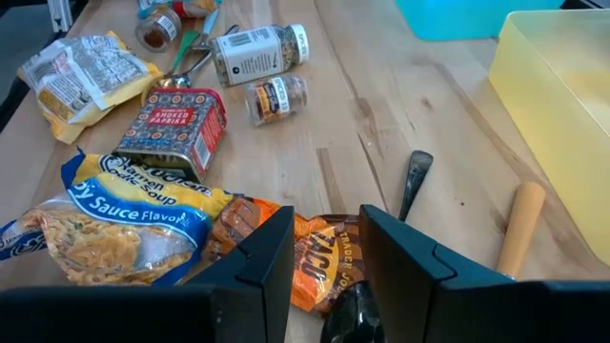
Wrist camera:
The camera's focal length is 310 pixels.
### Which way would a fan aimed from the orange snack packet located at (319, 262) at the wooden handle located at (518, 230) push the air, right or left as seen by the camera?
Right.

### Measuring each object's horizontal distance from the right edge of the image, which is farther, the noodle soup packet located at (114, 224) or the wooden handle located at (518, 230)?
The noodle soup packet.

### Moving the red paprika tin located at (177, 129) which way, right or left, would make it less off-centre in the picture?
Right.

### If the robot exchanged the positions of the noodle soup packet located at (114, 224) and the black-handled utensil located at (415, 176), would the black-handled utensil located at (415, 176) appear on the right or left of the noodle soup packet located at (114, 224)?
Left.

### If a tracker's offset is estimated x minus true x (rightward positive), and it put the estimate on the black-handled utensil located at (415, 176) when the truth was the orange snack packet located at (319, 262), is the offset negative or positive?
Positive.

